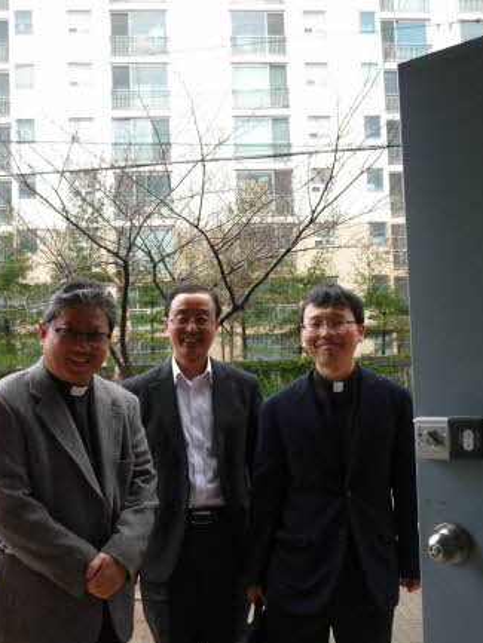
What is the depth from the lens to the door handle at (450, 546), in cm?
116.5
